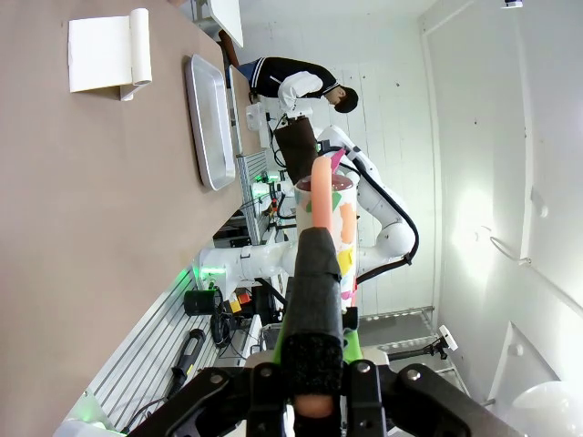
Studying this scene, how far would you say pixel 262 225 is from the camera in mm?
2584

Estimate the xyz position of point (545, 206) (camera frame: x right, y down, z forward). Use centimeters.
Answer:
(175.0, -11.9, 180.5)

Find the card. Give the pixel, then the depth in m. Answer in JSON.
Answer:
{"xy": [107, 54], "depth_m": 0.339}

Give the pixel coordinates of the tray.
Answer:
(208,119)

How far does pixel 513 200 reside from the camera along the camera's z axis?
7.258 ft

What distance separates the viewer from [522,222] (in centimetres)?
211.1

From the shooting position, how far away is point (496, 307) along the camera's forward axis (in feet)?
8.473

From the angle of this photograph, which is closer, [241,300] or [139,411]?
[139,411]

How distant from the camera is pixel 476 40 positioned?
2.280 metres

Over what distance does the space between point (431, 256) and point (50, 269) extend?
437.1 cm

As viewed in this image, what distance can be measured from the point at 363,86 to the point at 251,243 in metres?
2.478

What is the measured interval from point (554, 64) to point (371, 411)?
2.355m

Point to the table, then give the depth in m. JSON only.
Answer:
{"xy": [83, 228], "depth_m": 0.350}

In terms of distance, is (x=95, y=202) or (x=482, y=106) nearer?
(x=95, y=202)

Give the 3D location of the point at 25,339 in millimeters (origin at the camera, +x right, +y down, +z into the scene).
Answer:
(-253, 111, 228)

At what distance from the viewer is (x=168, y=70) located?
0.627 metres

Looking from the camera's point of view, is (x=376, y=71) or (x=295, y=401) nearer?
(x=295, y=401)

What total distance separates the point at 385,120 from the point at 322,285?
3972 mm

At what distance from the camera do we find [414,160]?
149.30 inches

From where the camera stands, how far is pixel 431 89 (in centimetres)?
353.9
